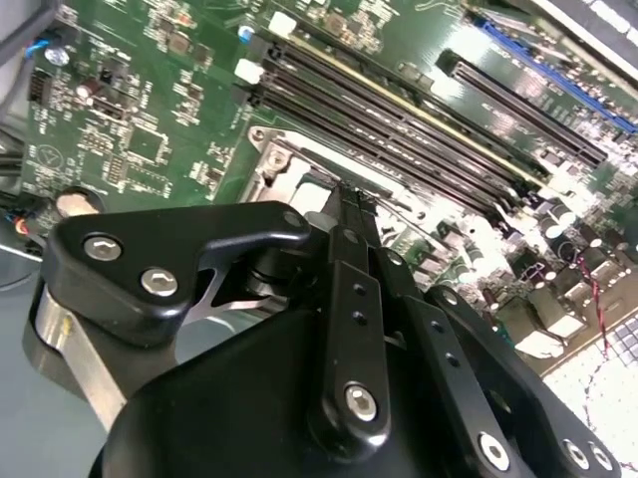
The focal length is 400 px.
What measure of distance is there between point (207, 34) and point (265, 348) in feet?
0.452

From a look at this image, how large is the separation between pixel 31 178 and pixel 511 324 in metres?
0.280

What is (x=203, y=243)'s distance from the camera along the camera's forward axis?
0.285ft

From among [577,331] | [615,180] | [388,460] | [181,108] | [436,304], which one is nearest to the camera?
[388,460]

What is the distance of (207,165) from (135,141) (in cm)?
3.5

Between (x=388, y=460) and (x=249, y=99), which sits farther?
(x=249, y=99)

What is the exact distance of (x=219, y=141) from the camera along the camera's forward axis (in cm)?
18.5

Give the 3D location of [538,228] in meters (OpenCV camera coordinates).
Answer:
(0.122, -0.005, 0.217)

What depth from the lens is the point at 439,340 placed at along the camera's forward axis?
3.40 inches

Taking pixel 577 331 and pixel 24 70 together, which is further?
pixel 577 331

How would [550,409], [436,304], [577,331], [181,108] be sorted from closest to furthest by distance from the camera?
1. [550,409]
2. [436,304]
3. [181,108]
4. [577,331]

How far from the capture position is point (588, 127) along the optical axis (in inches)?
7.16

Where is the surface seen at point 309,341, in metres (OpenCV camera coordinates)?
(-0.002, 0.021, 0.080)

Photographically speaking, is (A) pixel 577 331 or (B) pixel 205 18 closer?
(B) pixel 205 18

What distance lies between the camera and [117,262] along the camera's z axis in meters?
0.071

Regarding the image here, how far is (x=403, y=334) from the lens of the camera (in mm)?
93

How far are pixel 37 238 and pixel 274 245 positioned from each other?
161mm

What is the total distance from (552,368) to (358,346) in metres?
0.215

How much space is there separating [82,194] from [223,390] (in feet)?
0.575

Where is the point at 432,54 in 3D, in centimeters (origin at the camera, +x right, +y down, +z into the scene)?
(4.8, -7.6, 16.3)

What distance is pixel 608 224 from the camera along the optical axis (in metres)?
0.215

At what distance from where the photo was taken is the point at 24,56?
5.51 inches

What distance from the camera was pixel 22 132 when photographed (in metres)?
0.195
